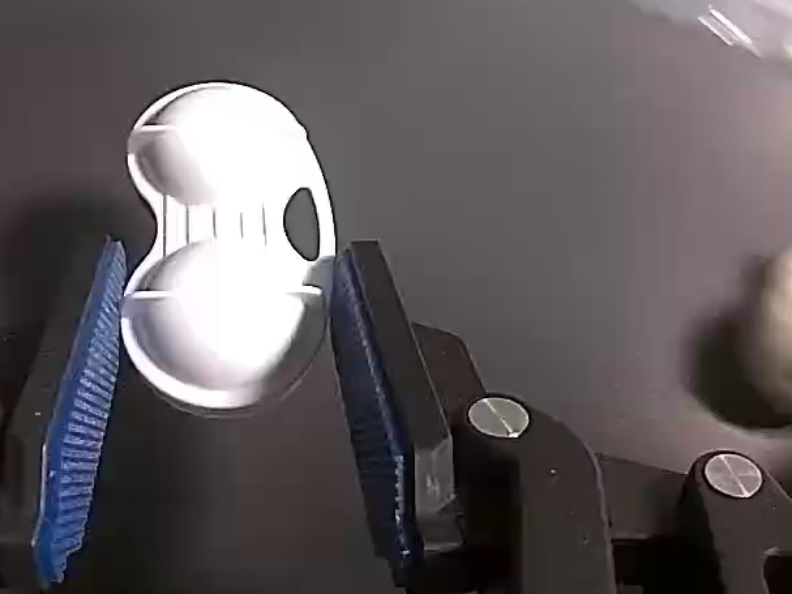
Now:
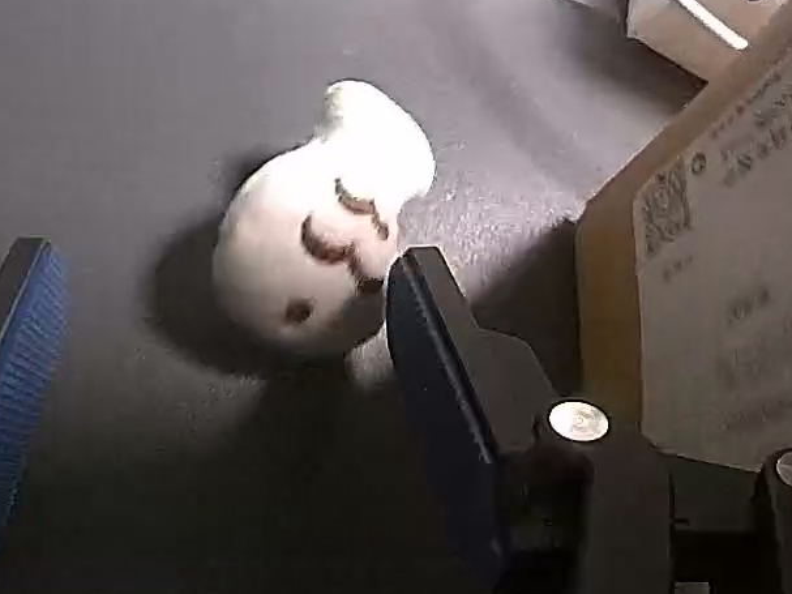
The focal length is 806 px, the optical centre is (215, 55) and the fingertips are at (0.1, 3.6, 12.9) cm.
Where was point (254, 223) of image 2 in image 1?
[786, 310]
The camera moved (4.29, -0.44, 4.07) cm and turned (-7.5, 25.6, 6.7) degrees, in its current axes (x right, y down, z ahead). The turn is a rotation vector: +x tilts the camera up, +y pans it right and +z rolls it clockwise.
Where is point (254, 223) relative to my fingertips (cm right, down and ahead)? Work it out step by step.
Same point in image 1: (786, 310)
Lens distortion: too large to triangulate
Depth ≈ 12.3 cm
Right of the camera = (x − centre x) × depth / focal length = (254 − 215) × 12.3 / 806 = 0.6 cm
Down from the camera = (y − centre y) × depth / focal length = (223 − 55) × 12.3 / 806 = 2.6 cm
From the fingertips = (right, down, depth) − fingertips = (0.6, 2.6, 12.3) − (0.1, 3.6, 12.9) = (0.5, -1.0, -0.6) cm
Between the fingers? maybe
